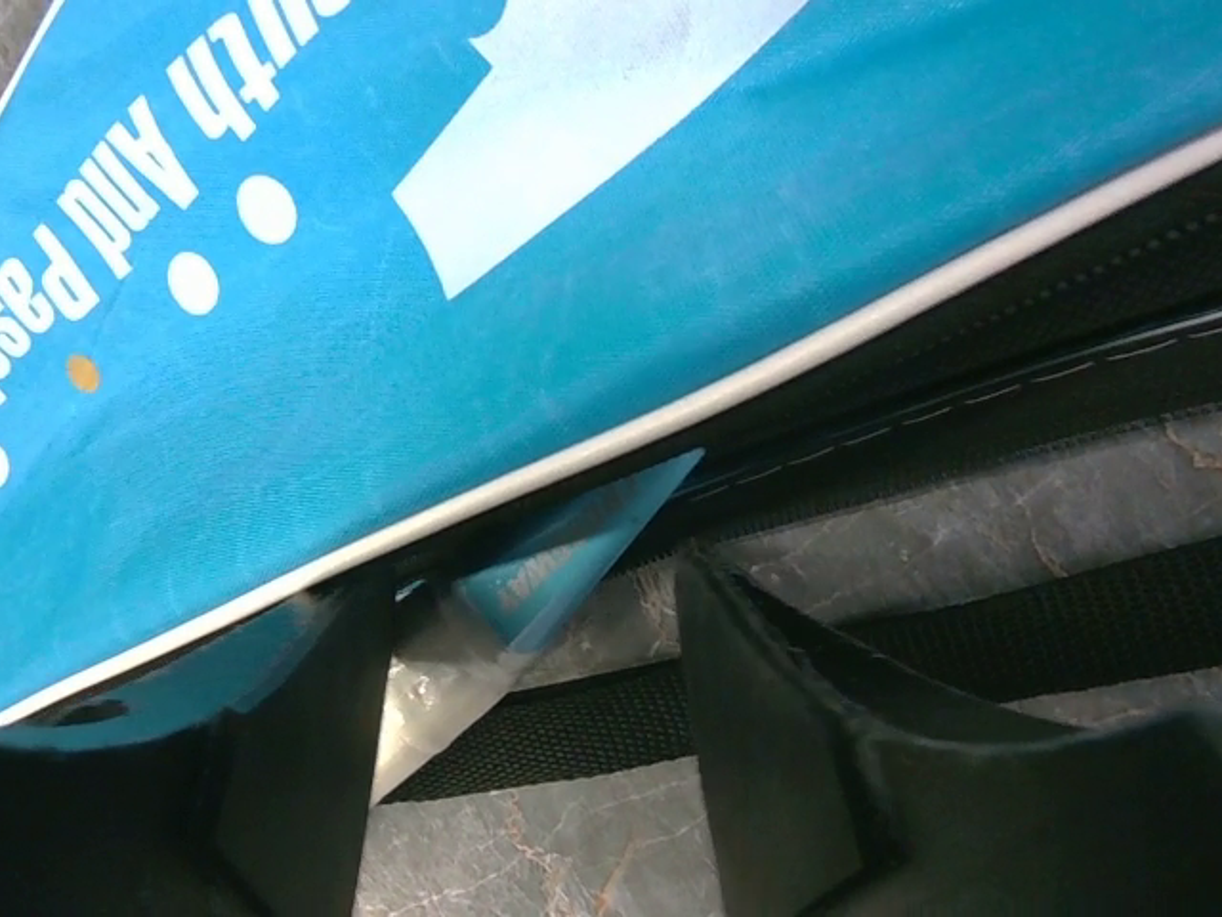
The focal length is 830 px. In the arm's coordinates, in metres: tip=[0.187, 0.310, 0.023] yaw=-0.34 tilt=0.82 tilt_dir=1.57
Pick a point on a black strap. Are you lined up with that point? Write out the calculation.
Black strap: pixel (963, 633)
Spot straight below the gripper: (537, 554)
Gap right in the picture ≈ 0.072 m
Gap up in the picture ≈ -0.013 m
Picture right, in the arm's axes = (cos(yaw), sin(yaw)) = (cos(-0.34), sin(-0.34)) = (0.943, -0.333)
Picture up, in the arm's axes = (-sin(yaw), cos(yaw)) = (0.333, 0.943)
Move = gap right · picture right + gap up · picture up = 0.072 · (0.943, -0.333) + (-0.013) · (0.333, 0.943) = (0.064, -0.036) m
Goal = tip + move = (0.187, 0.310) + (0.064, -0.036) = (0.251, 0.274) m
Length of the move = √(0.064² + (-0.036)²) = 0.073 m
Lined up (within 0.02 m)? 0.073 ≥ 0.02, so no
